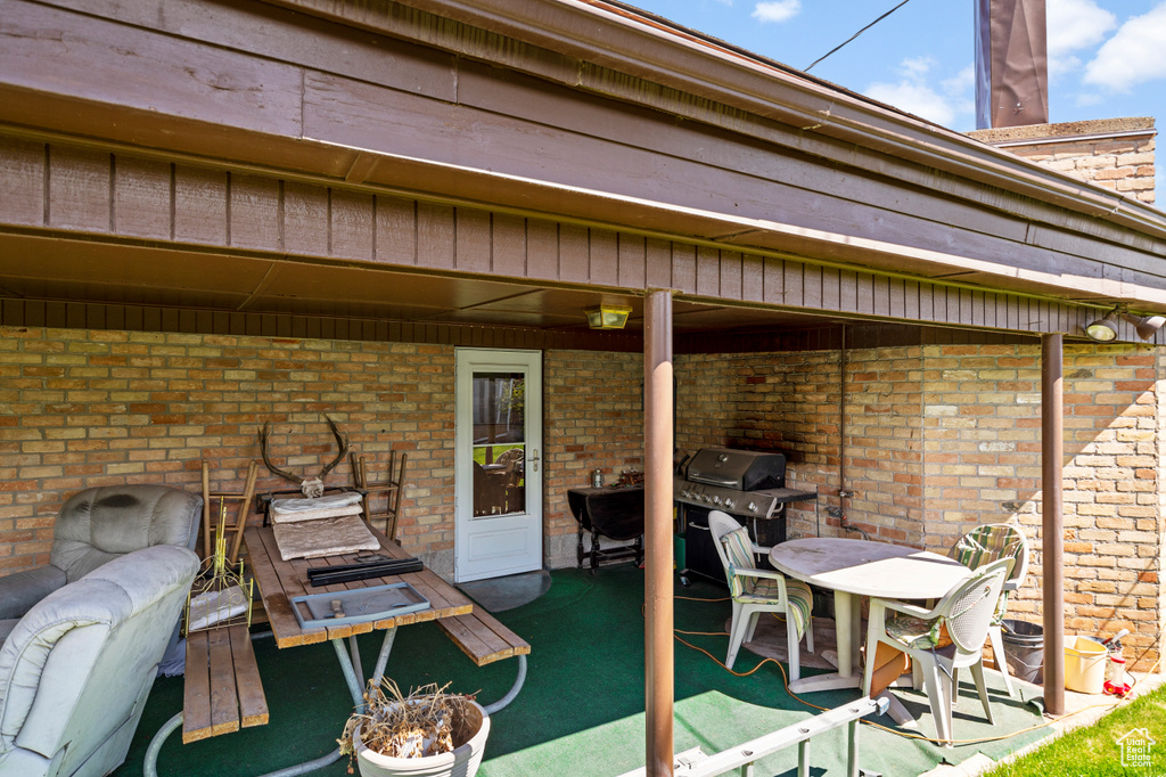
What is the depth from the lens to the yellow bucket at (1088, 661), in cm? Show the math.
Edge pixels: (1085, 636), (1085, 692)
Actual size across the view ≈ 34.5 cm
Apparent size = 692 - 636 = 56 px
Focal length ≈ 620 px
Distance from the camera = focal length × actual size / apparent size = 620 × 34.5 / 56 = 382.0 cm
